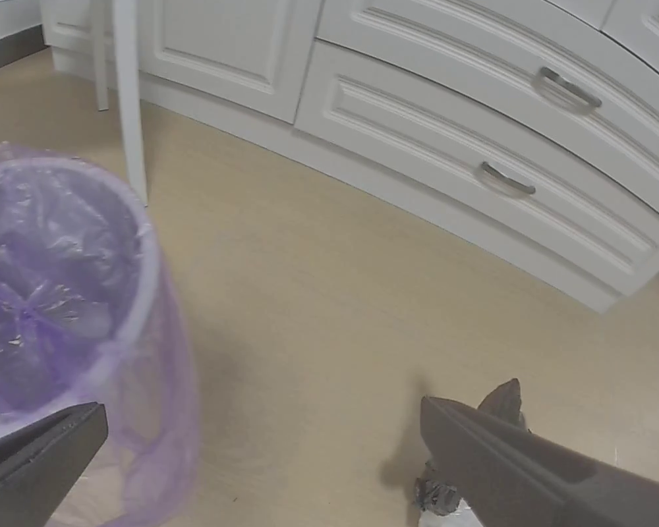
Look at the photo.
which of the point at <458, 519> and the point at <285, 179> does the camera see from farther away
A. the point at <458, 519>
B. the point at <285, 179>
Answer:
B
The point at <393, 371> is less than 200 mm from camera, true?
A. Yes
B. No
Answer:
B
What's the camera's distance to the point at <24, 172>?
A. 459 mm
B. 303 mm
C. 132 mm
D. 200 mm
Answer:
D
distance the point at <355, 323> and the point at <16, 58>
A. 1282 mm
B. 841 mm
C. 2978 mm
D. 1954 mm
Answer:
A
Given 900 mm, is the point at <355, 323> nearer the camera than that?
A. No
B. Yes
Answer:
B
In the actual world, the point at <393, 371> is how far from the point at <327, 214>?
A. 304 mm
B. 202 mm
Answer:
A
